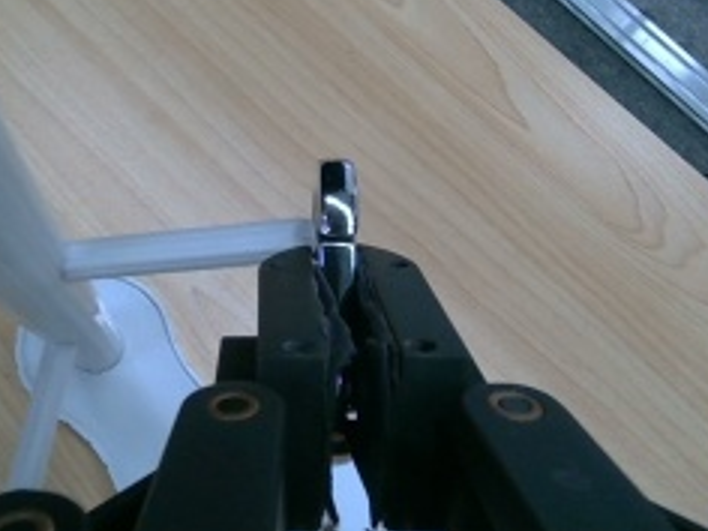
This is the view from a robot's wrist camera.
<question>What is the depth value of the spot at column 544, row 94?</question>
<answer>Close to 32.6 cm.</answer>
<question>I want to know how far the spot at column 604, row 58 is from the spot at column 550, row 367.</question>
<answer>About 97.0 cm apart.</answer>
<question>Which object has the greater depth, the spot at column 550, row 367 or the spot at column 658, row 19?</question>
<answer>It's the spot at column 658, row 19.</answer>
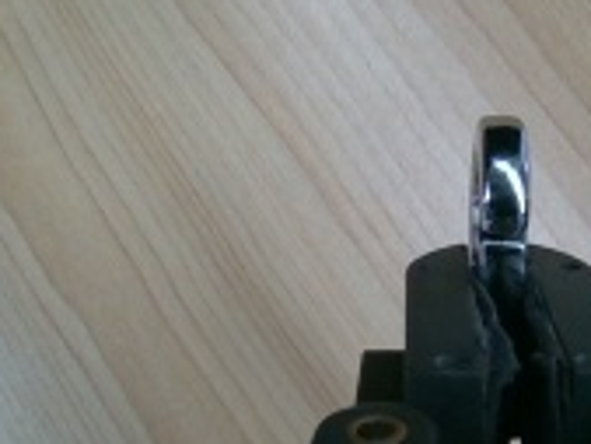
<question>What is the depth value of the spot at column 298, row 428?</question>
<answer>Close to 18.5 cm.</answer>
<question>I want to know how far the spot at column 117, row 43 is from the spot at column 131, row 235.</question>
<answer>About 5.3 cm apart.</answer>
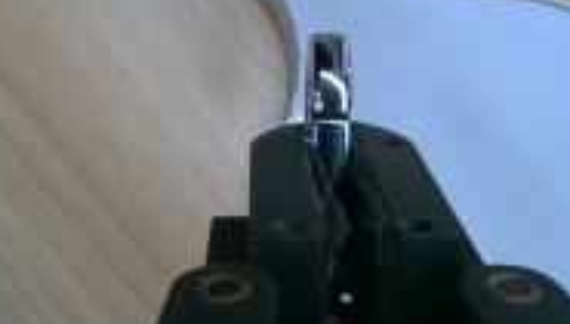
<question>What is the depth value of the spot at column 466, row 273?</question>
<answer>Close to 7.7 cm.</answer>
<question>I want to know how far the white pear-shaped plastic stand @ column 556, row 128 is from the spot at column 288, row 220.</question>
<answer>About 17.7 cm apart.</answer>
